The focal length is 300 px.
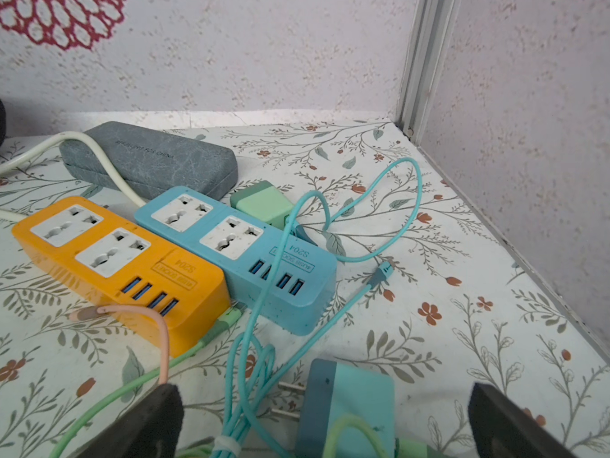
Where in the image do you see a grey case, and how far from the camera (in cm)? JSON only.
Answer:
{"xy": [149, 159], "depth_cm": 30.3}

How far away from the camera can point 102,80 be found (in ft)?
1.36

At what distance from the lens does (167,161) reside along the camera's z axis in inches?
11.92

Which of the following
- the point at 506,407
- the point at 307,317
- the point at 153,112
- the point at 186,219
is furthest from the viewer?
the point at 153,112

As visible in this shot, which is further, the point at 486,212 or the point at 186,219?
the point at 486,212

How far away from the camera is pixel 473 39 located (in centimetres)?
36.0

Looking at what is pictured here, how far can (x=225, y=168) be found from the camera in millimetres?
303

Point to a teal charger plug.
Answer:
(346, 410)

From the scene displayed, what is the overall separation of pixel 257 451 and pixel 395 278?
5.77 inches

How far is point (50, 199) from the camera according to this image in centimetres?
30.6

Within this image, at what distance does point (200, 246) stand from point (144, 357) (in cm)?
7.3

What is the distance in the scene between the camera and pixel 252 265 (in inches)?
8.27

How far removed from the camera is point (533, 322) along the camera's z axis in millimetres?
210

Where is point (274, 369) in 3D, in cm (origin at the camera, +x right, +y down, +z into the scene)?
(-1.8, 8.2, 19.1)

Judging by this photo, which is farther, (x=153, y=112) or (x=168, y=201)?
(x=153, y=112)

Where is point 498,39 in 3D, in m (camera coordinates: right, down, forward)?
(0.218, -0.198, 0.324)

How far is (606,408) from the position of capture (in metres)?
0.17

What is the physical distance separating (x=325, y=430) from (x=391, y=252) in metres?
0.15
